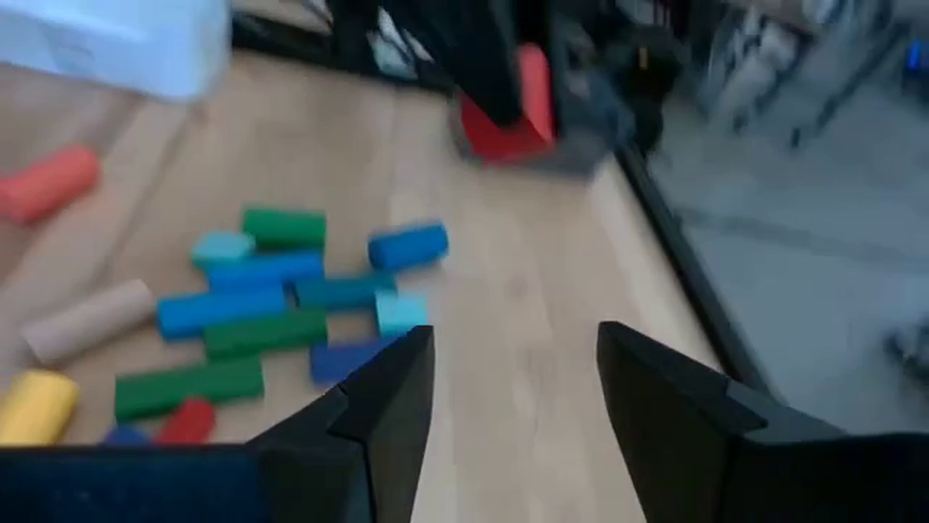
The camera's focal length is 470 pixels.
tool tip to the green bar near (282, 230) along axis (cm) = 24.1
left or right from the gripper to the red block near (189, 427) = left
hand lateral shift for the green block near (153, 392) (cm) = 18.4 left
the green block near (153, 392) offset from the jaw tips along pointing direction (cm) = 12.0
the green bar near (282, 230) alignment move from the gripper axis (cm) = 14.9 left; 4.3 down
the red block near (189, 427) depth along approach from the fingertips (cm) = 10.8
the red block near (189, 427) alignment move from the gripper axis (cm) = 16.0 left; 11.4 down
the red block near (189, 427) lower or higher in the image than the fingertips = lower
